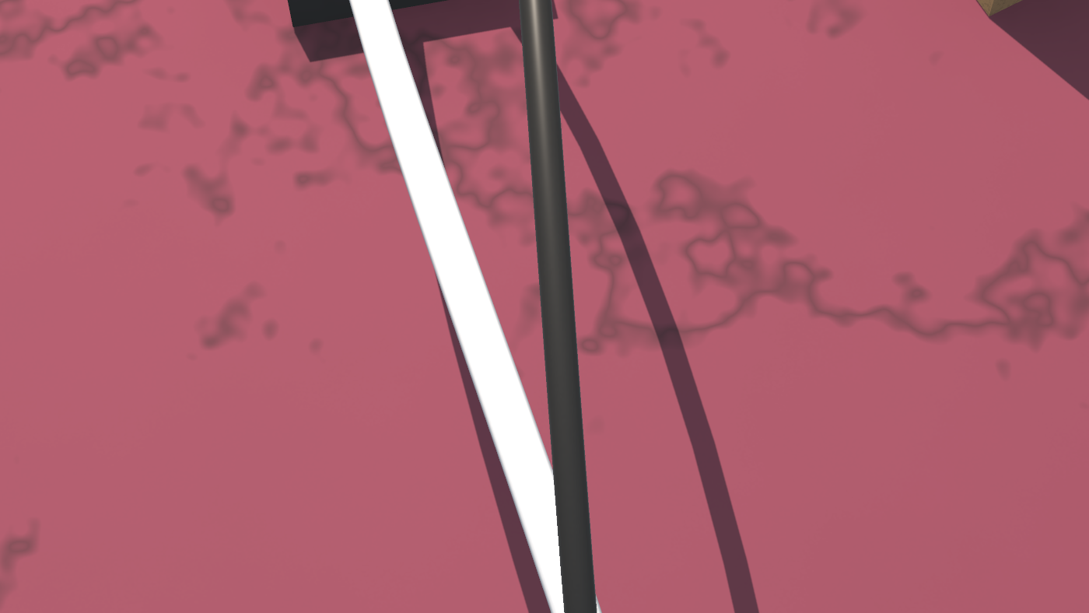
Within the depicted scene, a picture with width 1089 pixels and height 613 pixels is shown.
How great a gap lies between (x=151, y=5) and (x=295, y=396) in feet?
0.415

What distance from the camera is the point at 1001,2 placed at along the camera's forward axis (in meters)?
0.654

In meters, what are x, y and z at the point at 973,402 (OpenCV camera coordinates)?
(0.110, 0.025, 0.610)

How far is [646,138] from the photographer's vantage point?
643 mm

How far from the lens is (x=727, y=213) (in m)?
0.634

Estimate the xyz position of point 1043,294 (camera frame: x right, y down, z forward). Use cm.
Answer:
(13.0, -0.3, 62.3)

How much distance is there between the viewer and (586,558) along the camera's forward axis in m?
0.353

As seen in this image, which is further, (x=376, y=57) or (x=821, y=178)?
(x=821, y=178)

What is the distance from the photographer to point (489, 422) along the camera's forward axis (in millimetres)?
414

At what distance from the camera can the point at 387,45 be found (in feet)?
1.586

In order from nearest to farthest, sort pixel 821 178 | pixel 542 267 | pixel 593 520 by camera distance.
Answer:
pixel 542 267 < pixel 593 520 < pixel 821 178

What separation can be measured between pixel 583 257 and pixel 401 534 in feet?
0.293

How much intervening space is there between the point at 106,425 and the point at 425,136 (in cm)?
18.5

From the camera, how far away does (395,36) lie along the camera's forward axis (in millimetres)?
488

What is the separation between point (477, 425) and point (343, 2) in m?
0.127

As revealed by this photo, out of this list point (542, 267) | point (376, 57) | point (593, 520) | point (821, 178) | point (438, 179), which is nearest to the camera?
point (542, 267)

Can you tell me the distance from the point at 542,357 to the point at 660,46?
99 mm

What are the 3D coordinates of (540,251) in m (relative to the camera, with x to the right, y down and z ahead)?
(-0.001, -0.008, 0.349)

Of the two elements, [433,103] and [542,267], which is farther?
[433,103]

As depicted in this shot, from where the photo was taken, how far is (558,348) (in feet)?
1.144

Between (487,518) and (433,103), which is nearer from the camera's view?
(487,518)

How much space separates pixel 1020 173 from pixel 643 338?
0.112m

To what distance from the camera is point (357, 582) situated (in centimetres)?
59.1
